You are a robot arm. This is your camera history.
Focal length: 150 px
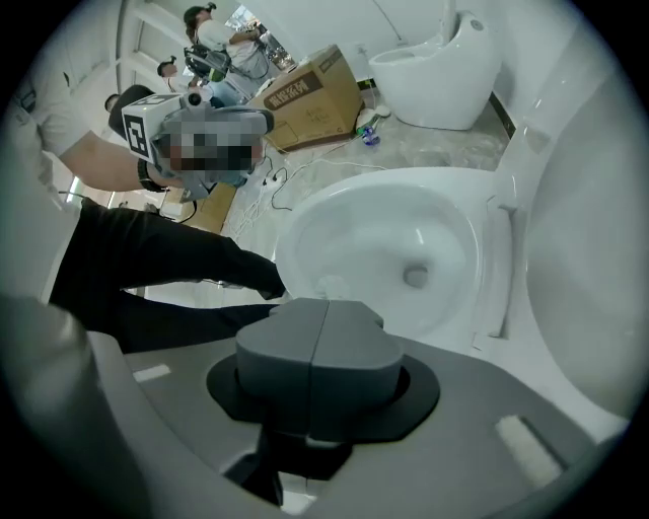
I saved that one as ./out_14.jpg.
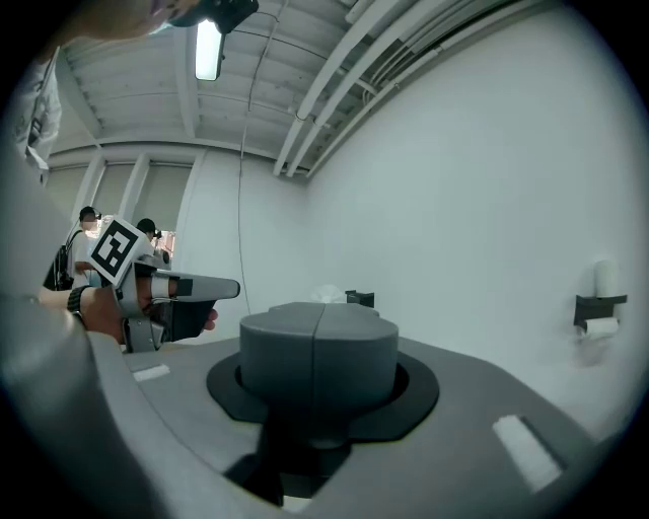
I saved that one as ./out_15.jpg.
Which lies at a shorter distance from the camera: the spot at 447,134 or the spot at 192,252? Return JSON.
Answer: {"answer": "spot at 447,134"}
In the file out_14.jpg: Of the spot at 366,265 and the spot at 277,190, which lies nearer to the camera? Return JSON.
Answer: {"answer": "spot at 366,265"}
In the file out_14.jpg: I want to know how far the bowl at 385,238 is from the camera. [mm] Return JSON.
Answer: {"answer_mm": 401}
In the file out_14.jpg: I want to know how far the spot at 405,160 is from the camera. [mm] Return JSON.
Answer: {"answer_mm": 686}
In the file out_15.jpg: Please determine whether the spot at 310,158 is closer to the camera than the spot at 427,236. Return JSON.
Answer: {"answer": false}
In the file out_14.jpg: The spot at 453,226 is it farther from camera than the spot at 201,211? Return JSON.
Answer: {"answer": false}
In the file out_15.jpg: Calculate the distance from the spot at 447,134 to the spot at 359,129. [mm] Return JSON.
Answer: {"answer_mm": 839}
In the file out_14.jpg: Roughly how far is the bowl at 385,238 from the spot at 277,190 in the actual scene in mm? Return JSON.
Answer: {"answer_mm": 997}
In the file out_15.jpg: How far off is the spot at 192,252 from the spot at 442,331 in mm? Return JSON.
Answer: {"answer_mm": 2128}
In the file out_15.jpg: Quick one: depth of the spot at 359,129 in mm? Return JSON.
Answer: {"answer_mm": 1107}
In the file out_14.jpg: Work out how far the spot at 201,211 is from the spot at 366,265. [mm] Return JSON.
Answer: {"answer_mm": 1602}
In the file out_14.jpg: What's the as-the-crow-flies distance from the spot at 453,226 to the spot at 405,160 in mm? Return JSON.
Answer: {"answer_mm": 657}
